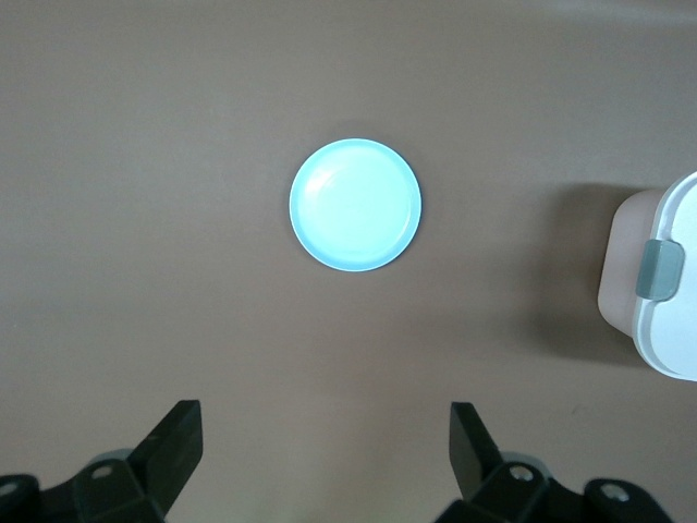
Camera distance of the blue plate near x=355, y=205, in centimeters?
60.4
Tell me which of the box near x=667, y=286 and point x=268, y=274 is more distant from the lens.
point x=268, y=274
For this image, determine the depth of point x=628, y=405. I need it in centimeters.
63.0
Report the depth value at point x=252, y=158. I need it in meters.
0.611
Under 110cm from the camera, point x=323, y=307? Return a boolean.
True
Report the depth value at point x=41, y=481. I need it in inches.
27.4
